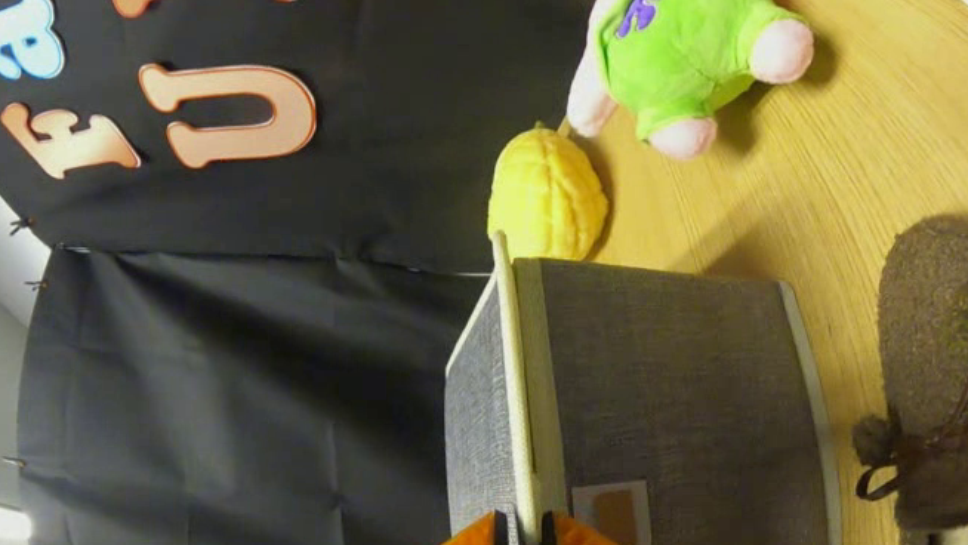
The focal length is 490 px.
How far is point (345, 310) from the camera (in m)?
1.010
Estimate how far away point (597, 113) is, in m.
0.316
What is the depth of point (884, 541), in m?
0.166
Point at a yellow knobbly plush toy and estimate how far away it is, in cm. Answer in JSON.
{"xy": [546, 209], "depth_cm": 44.4}
